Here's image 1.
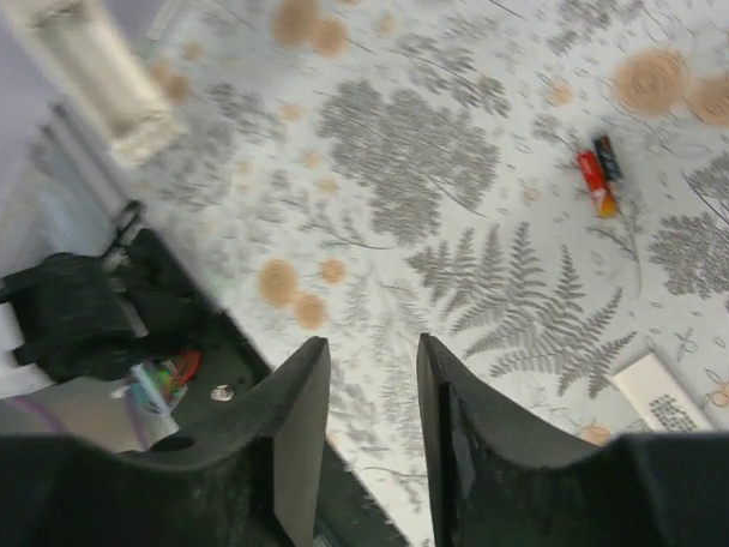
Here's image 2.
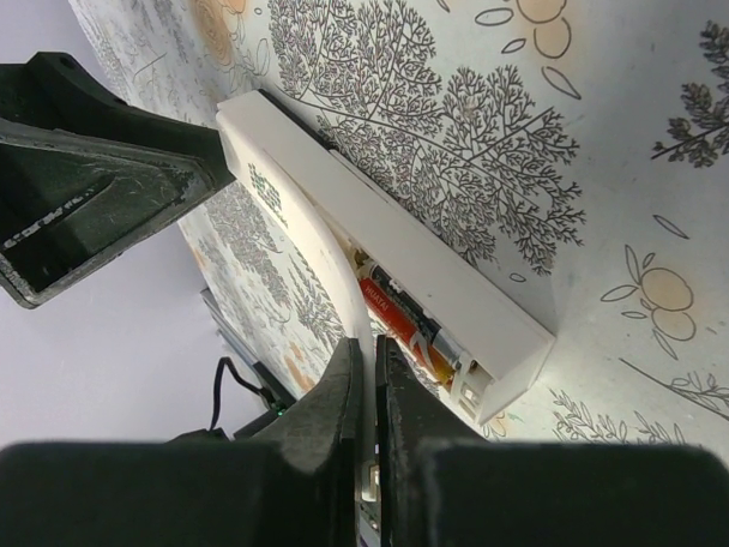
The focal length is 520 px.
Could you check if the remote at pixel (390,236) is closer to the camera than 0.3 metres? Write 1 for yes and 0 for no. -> 1
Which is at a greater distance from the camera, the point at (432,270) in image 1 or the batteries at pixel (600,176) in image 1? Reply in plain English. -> My answer is the point at (432,270) in image 1.
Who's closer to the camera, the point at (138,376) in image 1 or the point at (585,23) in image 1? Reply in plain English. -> The point at (585,23) in image 1, I think.
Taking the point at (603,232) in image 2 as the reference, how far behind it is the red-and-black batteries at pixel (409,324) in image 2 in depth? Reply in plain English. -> Roughly 0.041 metres.
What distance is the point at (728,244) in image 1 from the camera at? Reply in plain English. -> Depth: 0.289 metres.
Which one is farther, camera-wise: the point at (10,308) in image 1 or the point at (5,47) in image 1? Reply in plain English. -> The point at (5,47) in image 1 is deeper.
